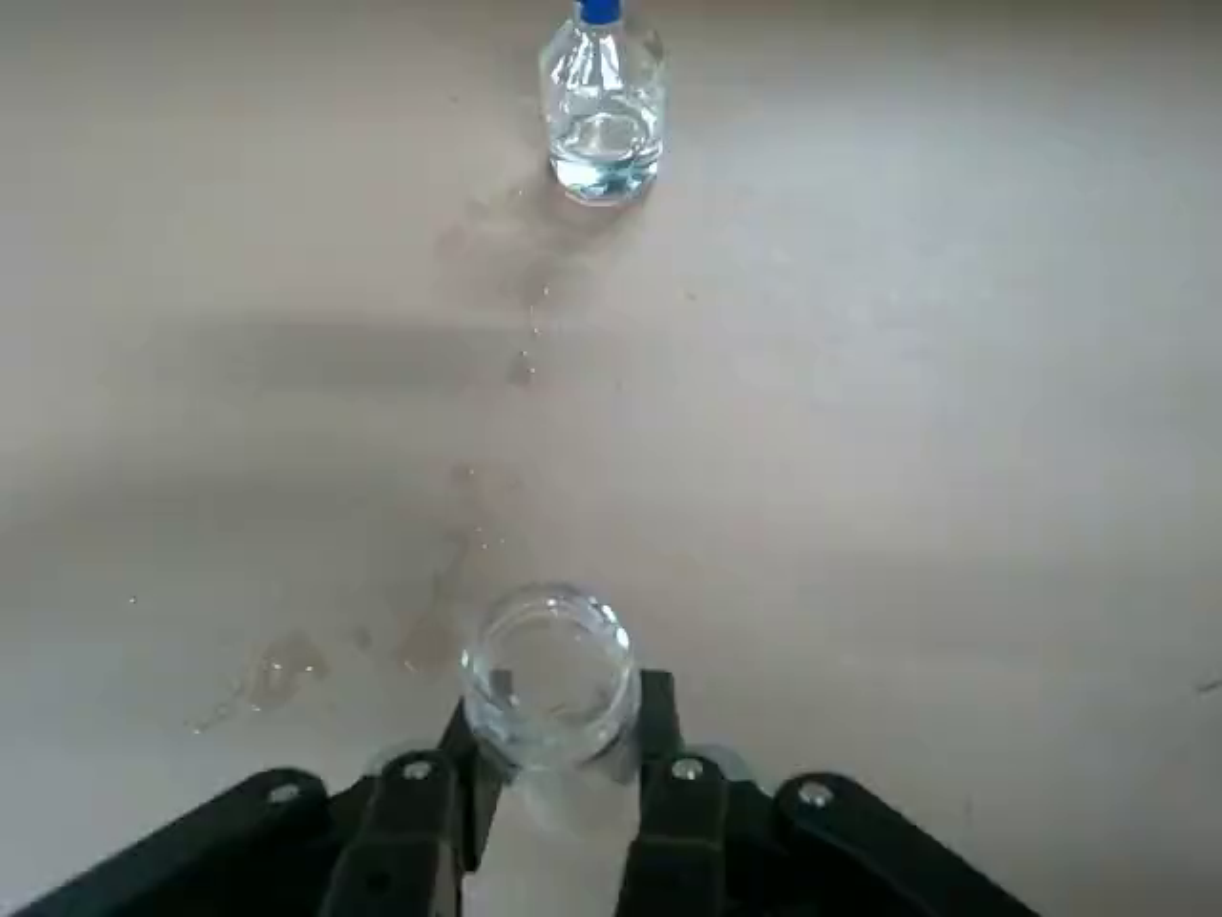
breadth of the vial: 3.1 centimeters
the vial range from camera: 12.8 centimeters
